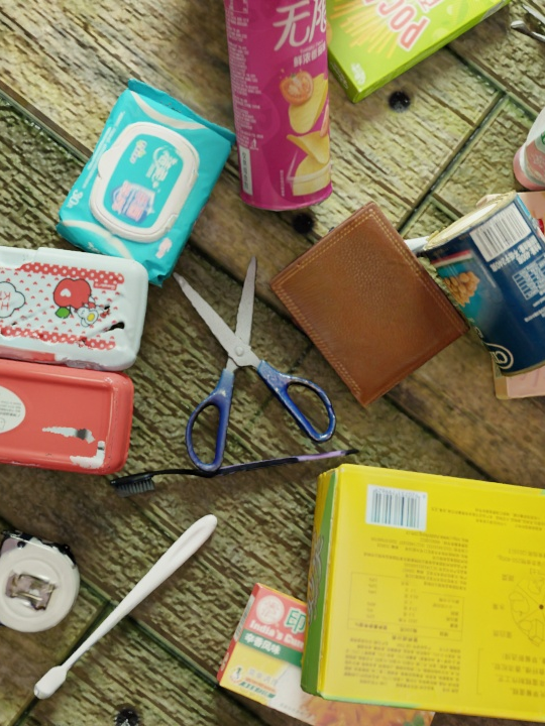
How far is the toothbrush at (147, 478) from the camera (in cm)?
69.2
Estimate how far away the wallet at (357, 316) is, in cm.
68.7
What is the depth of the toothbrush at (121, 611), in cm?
68.1
